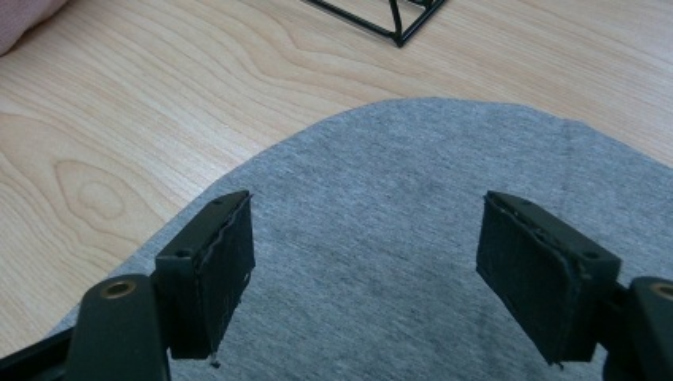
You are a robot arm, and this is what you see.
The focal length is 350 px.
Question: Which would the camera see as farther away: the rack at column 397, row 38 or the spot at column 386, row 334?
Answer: the rack at column 397, row 38

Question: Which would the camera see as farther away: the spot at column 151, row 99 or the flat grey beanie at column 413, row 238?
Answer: the spot at column 151, row 99

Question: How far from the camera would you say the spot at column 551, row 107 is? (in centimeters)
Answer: about 16.2 cm

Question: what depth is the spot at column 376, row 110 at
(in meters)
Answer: about 0.154 m

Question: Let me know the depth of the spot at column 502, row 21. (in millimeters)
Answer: about 190 mm

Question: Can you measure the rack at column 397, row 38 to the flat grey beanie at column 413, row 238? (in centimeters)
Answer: about 11.2 cm

